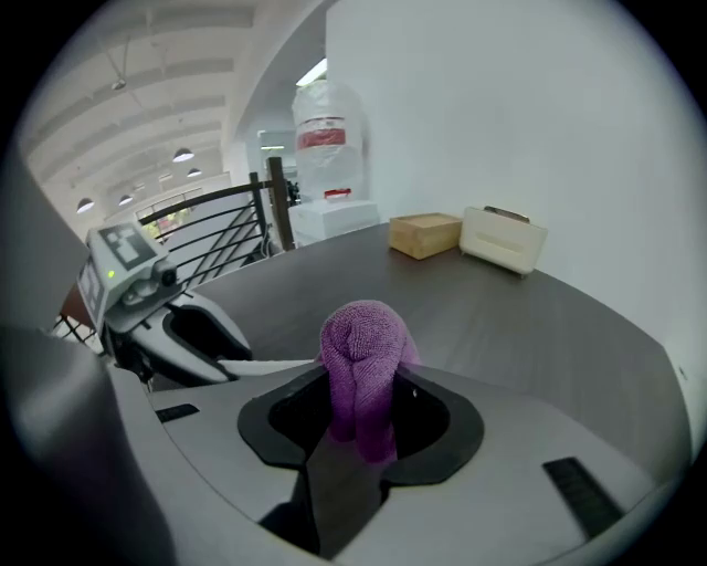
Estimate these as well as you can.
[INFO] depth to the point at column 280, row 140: 300.2 cm
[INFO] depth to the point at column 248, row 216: 235.7 cm
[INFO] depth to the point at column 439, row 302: 26.1 cm
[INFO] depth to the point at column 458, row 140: 36.4 cm
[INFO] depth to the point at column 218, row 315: 15.7 cm
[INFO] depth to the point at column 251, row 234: 244.1 cm
